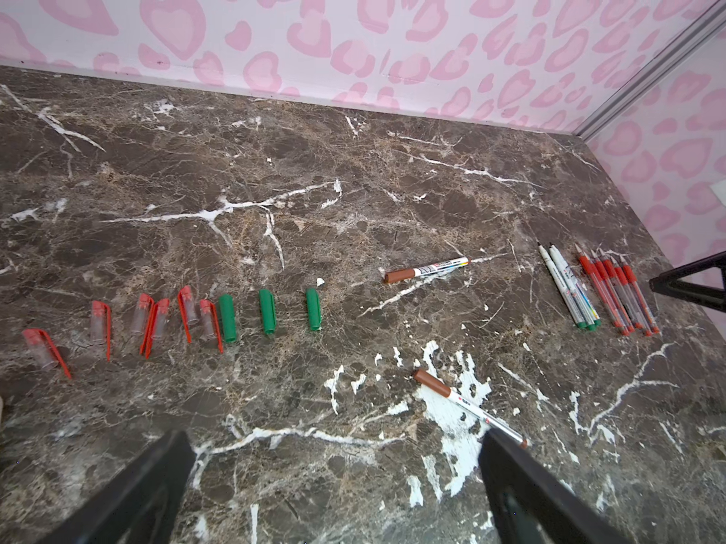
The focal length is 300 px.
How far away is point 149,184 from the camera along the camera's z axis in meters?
0.315

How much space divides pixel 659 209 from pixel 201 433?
0.943 meters

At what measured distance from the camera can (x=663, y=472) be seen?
42.5 centimetres

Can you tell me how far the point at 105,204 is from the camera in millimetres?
288

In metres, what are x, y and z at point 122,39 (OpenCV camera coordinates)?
(-0.305, -0.277, 0.356)

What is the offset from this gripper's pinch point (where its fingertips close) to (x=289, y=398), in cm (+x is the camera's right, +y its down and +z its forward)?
(-6.0, 6.1, 18.8)

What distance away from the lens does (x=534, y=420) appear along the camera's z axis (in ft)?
1.250

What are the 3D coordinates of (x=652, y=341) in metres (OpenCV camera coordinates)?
(0.455, 0.103, 0.536)

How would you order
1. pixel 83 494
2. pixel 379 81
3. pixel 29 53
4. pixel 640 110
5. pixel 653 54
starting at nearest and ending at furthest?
pixel 83 494 < pixel 29 53 < pixel 379 81 < pixel 653 54 < pixel 640 110

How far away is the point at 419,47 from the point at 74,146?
49.6cm

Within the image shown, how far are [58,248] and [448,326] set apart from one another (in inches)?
16.42

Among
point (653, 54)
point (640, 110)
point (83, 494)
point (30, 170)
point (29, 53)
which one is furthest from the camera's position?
point (640, 110)

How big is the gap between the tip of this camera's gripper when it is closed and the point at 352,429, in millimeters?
219

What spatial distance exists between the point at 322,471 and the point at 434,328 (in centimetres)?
19.4

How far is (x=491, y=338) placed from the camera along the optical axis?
16.13 inches

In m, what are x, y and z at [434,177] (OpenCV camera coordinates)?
(0.112, -0.145, 0.511)

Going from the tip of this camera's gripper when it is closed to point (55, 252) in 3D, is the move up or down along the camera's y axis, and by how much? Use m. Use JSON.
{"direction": "up", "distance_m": 0.068}

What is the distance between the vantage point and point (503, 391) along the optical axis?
0.382 m

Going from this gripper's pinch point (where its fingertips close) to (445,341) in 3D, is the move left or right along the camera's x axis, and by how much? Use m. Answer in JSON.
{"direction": "right", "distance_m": 0.107}

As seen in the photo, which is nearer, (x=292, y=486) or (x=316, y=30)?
(x=292, y=486)

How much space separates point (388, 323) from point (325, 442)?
0.137 meters

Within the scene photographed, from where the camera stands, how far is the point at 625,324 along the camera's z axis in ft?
1.703

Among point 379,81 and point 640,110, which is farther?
point 640,110

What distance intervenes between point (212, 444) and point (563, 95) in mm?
862

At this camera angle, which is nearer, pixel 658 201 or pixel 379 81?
pixel 379 81

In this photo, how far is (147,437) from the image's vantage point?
22.7 centimetres

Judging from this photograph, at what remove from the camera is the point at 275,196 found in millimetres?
373
